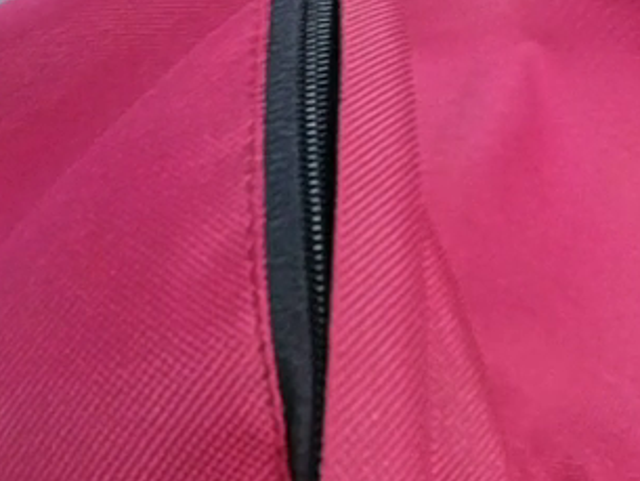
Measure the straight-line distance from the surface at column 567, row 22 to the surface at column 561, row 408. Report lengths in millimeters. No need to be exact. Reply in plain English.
Straight-line distance, the surface at column 567, row 22 to the surface at column 561, row 408: 130 mm.

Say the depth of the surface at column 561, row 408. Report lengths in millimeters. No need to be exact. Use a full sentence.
The distance from the camera to the surface at column 561, row 408 is 131 mm.

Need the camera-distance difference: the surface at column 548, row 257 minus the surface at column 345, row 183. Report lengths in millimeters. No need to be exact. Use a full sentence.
The distance from the camera to the surface at column 548, row 257 exceeds that to the surface at column 345, row 183 by 63 mm.

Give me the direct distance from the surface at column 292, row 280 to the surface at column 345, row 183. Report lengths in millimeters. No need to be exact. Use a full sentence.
The surface at column 345, row 183 lies at a distance from the surface at column 292, row 280 of about 16 mm.

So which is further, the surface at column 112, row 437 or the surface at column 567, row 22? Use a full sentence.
Checking the surface at column 112, row 437 against the surface at column 567, row 22, the farther from the camera turns out to be the surface at column 567, row 22.

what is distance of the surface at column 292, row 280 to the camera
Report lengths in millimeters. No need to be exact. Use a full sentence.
The distance from the camera to the surface at column 292, row 280 comes out to 92 mm.

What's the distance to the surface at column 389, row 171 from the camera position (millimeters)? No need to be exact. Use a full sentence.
The distance between the lens and the surface at column 389, row 171 is 101 mm.

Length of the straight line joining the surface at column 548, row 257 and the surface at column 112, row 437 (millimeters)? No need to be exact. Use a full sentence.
distance from the surface at column 548, row 257 to the surface at column 112, row 437 is roughly 109 mm

